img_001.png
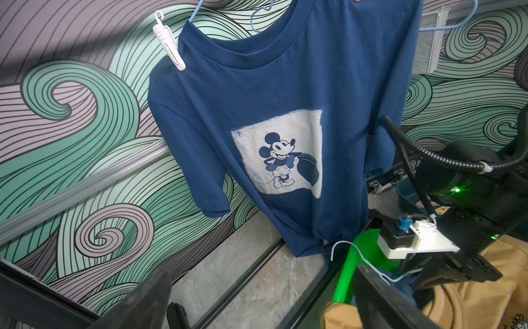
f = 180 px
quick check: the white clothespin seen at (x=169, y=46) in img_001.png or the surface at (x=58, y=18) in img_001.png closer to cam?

the white clothespin seen at (x=169, y=46) in img_001.png

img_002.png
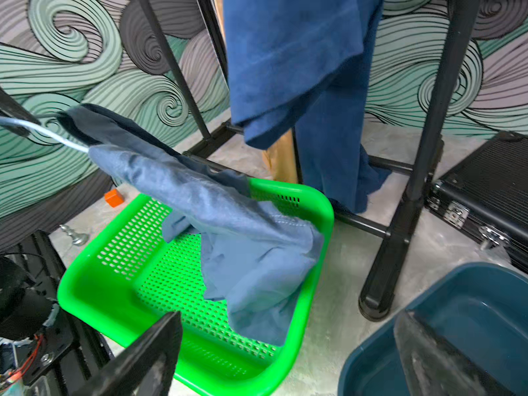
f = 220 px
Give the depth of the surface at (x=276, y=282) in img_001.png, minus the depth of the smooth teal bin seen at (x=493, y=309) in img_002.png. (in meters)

0.250 meters

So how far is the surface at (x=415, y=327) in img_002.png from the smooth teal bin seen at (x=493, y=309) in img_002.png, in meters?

~0.315 meters

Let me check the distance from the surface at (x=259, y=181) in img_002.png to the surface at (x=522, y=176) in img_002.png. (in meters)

~0.416 meters

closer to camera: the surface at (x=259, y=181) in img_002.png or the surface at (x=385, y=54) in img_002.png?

the surface at (x=259, y=181) in img_002.png

